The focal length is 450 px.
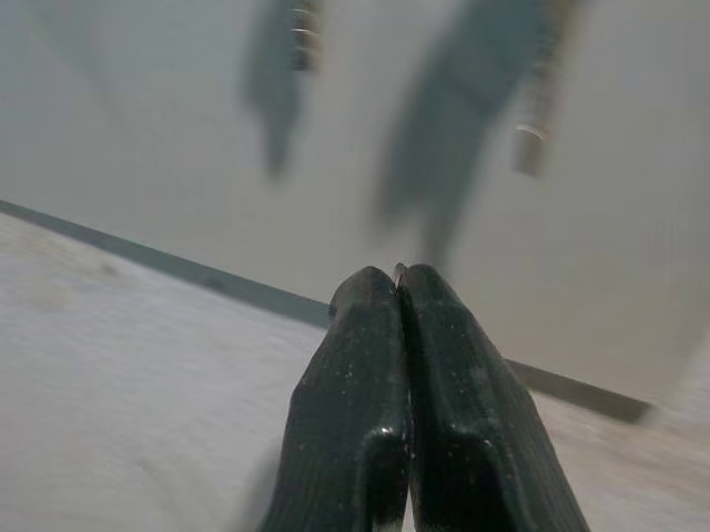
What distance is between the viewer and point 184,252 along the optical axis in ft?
0.609

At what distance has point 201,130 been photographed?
0.159 meters

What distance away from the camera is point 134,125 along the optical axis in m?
0.169

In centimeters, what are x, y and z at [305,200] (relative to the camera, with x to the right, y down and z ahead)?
(-1.7, -2.1, 15.5)

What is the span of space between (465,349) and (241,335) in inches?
5.54

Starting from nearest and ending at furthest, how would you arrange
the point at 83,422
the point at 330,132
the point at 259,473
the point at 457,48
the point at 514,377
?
1. the point at 514,377
2. the point at 457,48
3. the point at 330,132
4. the point at 259,473
5. the point at 83,422

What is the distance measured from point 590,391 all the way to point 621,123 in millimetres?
85

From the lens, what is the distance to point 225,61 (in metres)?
0.146

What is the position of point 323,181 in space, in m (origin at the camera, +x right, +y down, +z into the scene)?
(-0.010, -0.026, 0.150)

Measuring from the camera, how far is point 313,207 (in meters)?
0.155

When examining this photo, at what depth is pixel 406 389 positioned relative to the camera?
0.063 meters

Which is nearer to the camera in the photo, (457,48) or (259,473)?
(457,48)

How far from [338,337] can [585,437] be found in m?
0.125

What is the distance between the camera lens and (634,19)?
0.101 m

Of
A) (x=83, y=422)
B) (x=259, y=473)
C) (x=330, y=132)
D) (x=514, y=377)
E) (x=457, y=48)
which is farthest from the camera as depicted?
(x=83, y=422)

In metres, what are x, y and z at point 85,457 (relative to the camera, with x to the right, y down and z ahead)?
(-0.162, 0.118, 0.270)

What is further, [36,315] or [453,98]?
[36,315]

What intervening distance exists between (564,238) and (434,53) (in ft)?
0.208

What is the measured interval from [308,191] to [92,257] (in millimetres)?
122

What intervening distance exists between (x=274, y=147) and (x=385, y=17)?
5.4cm

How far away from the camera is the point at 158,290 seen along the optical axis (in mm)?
200

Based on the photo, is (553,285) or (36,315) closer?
(553,285)

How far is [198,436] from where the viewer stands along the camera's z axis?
22.4 cm
